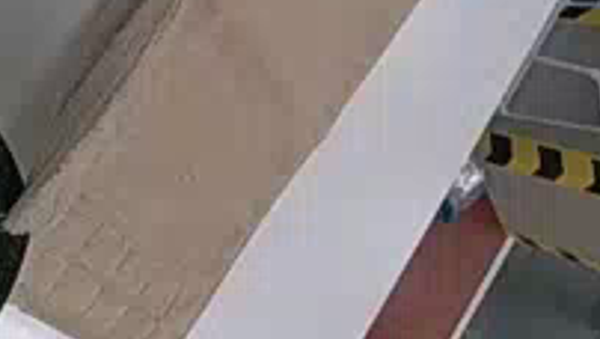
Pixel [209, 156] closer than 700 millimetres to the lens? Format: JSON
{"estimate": true}
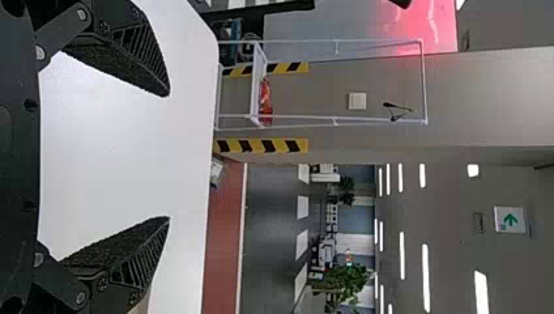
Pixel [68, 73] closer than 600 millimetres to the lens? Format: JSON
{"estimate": true}
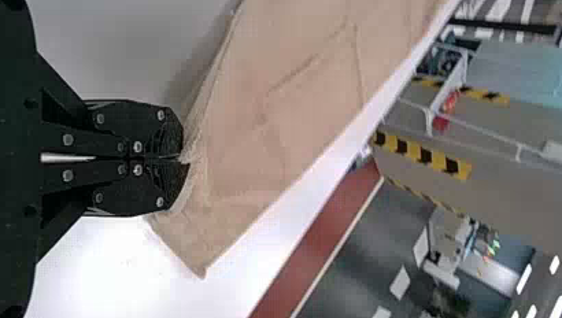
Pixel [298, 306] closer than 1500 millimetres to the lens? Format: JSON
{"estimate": false}
